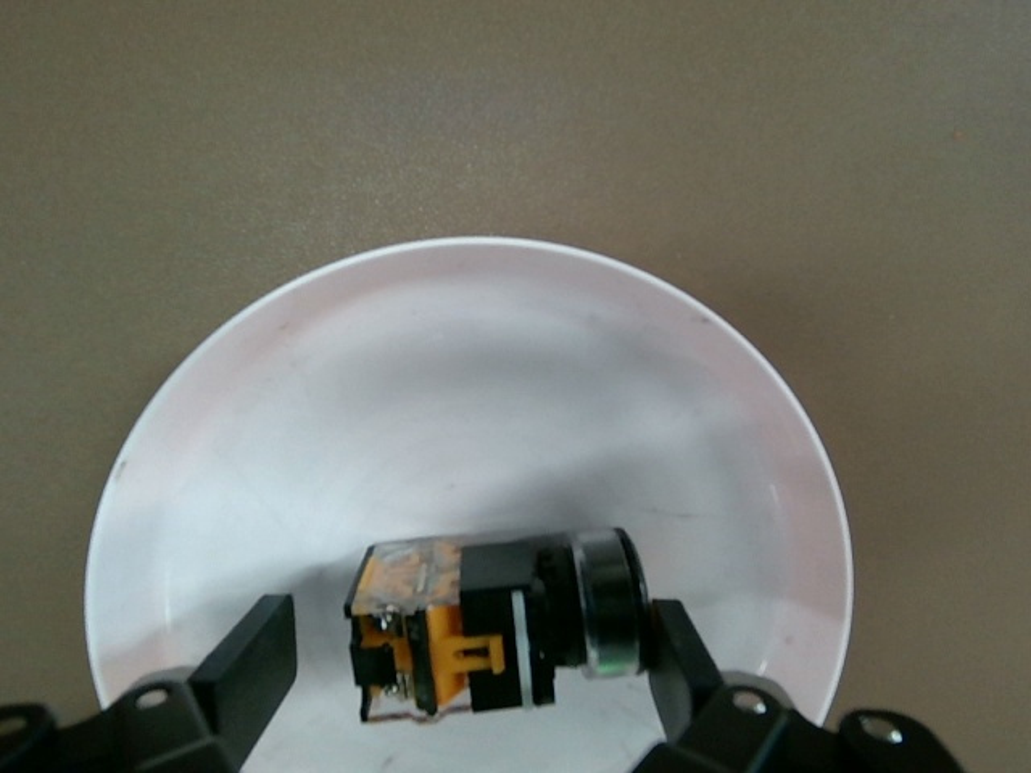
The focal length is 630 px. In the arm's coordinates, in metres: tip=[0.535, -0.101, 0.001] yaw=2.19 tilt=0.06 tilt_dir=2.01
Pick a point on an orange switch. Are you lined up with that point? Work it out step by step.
Orange switch: pixel (488, 643)
Going straight down, the gripper lands at: (478, 615)
Offset right in the image ≈ 0.003 m
Offset up in the image ≈ 0.010 m, ignoring height (the point only appears below the landing spot because of the viewpoint)
Image right, in the arm's axes = (cos(yaw), sin(yaw)) = (cos(2.19), sin(2.19)) = (-0.580, 0.814)
Image up, in the arm's axes = (-sin(yaw), cos(yaw)) = (-0.814, -0.580)
Move = offset right × image right + offset up × image up = 0.003 × (-0.580, 0.814) + 0.010 × (-0.814, -0.580) = (-0.010, -0.003) m
Goal = tip + move = (0.535, -0.101) + (-0.010, -0.003) = (0.525, -0.104) m
Length of the move = √((-0.010)² + (-0.003)²) = 0.010 m
Lined up (within 0.02 m)? 0.010 < 0.02, so yes
